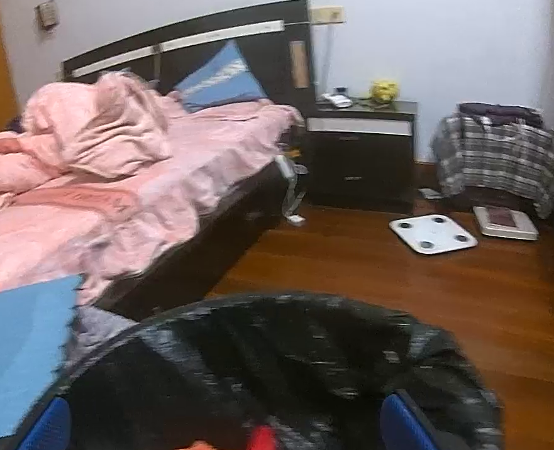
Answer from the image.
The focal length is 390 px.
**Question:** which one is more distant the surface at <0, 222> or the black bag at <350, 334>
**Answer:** the surface at <0, 222>

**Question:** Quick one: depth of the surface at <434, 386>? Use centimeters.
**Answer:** about 23.3 cm

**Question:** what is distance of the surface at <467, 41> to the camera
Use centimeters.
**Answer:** about 158.6 cm

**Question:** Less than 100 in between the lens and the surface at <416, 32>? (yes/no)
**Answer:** yes

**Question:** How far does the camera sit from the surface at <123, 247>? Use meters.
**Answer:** about 0.920 m

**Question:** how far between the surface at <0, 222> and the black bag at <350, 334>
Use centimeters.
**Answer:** about 101.1 cm

